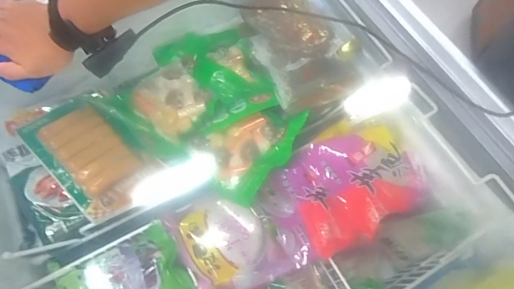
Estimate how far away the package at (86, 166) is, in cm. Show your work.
Endpoints: (51, 110), (132, 207)
Real span ≈ 21.3 cm
Span in pixels = sqrt((132 - 51)^2 + (207 - 110)^2) = 126 px
Focal length ≈ 360 px
Distance = focal length * real span / span in pixels = 360 * 21.3 / 126 = 60.9 cm
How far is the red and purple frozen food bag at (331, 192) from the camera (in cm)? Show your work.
Endpoints: (279, 245), (404, 150)
Real span ≈ 25.4 cm
Span in pixels = sqrt((404 - 279)^2 + (245 - 150)^2) = 157 px
Distance = focal length * real span / span in pixels = 360 * 25.4 / 157 = 58.2 cm
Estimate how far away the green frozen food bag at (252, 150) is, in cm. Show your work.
Endpoints: (307, 110), (230, 199)
Real span ≈ 19.4 cm
Span in pixels = sqrt((307 - 230)^2 + (199 - 110)^2) = 118 px
Distance = focal length * real span / span in pixels = 360 * 19.4 / 118 = 59.2 cm
